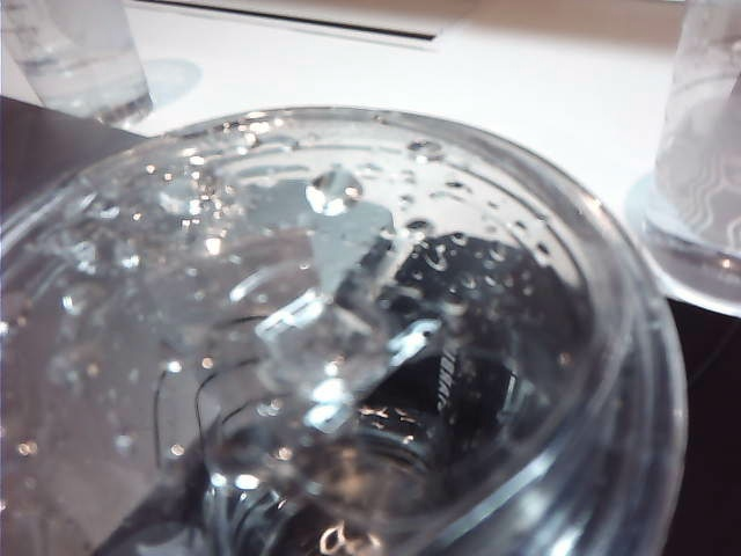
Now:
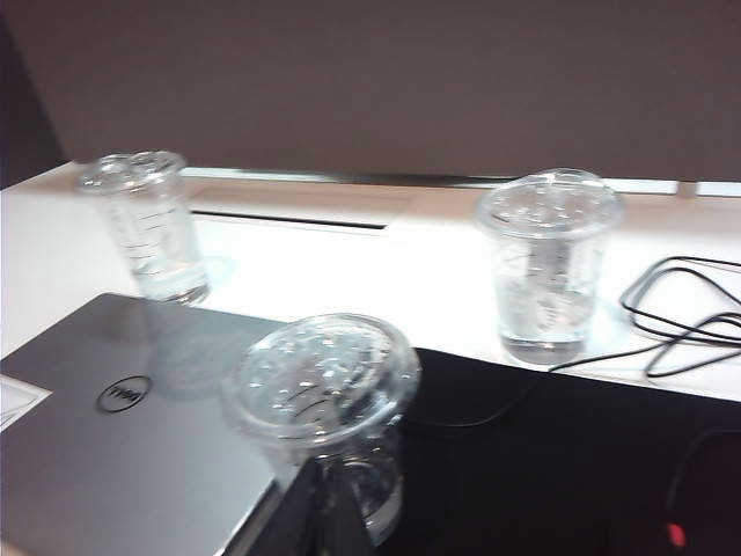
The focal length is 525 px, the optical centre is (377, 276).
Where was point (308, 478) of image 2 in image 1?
on the gripper
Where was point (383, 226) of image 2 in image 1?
[432, 36]
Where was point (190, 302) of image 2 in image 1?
[119, 121]
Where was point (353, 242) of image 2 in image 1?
[385, 56]
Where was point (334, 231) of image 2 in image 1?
[357, 38]
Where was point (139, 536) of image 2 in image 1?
out of view
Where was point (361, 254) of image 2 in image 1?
[395, 74]
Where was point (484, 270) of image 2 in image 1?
[601, 114]
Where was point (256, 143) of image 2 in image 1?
out of view
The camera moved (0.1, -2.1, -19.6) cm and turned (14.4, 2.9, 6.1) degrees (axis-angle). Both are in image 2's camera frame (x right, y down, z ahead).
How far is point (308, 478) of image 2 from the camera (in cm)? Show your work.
Match in image 1: it moves with the camera, so can't triangulate
Depth ≈ 8.9 cm
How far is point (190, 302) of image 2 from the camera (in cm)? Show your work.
Match in image 1: (119, 121)
Lens distortion: small
With the camera's turn undone = (119, 121) rotated by (-14.4, -2.9, -6.1) degrees = (87, 284)
Shift in x = 87 − 190 = -103 px
Pixels from centre = 87 − 377 = -290 px
Depth = (focal length × move right − pixels from centre × move ahead) / shift = (525 × 0.1 − (-290) × (-19.6)) / (-103) = (52.5 − 5684) / (-103) = -5631.5 / (-103) = 54.7 cm
